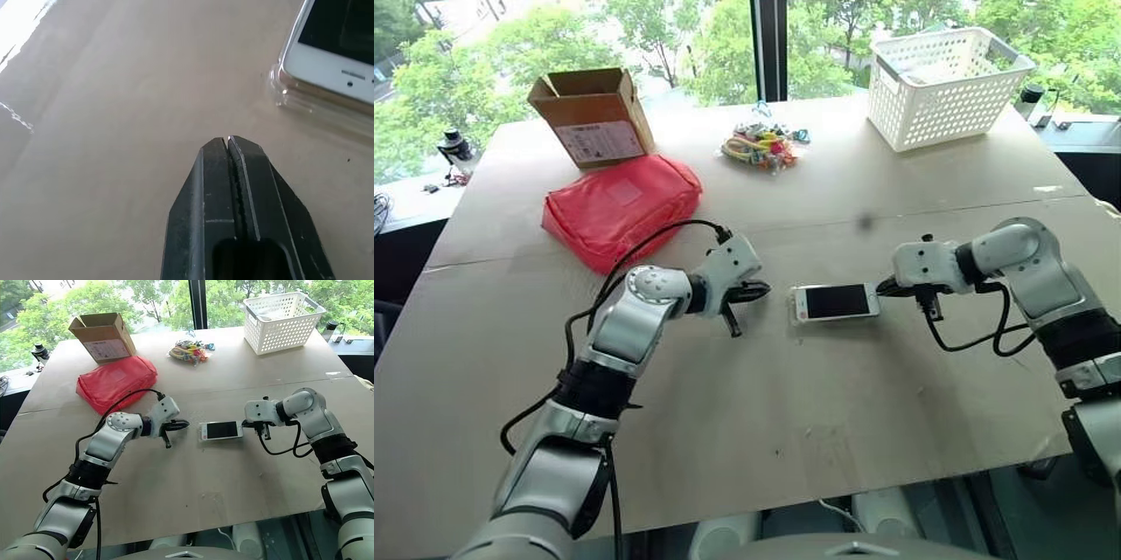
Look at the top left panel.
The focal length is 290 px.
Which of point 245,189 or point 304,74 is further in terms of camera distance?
point 304,74

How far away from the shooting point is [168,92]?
0.424ft

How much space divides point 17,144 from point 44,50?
5.1 centimetres

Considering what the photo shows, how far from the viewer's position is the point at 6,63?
15.1 cm

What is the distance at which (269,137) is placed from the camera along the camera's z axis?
0.12 m

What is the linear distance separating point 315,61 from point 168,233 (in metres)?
0.09

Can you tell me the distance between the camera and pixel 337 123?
11.6 cm

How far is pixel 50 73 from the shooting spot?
145 mm

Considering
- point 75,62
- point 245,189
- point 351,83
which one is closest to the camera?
point 245,189

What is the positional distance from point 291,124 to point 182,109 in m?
0.05

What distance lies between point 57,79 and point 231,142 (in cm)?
10.0

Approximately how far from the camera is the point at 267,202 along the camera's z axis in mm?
63

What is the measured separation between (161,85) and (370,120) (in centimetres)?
8.8

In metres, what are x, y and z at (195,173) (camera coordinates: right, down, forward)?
(0.002, 0.008, 0.073)

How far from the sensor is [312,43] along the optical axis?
115mm

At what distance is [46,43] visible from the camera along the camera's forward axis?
15.2 cm

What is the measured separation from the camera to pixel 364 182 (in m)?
0.11

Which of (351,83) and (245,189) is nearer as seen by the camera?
(245,189)

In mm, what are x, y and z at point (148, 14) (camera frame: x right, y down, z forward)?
(-20, -64, 147)

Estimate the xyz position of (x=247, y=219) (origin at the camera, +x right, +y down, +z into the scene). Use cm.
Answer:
(1.3, 1.7, 6.0)

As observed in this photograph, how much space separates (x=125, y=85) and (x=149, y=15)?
4.2cm

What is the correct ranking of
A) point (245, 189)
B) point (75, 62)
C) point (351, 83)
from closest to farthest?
point (245, 189) < point (351, 83) < point (75, 62)
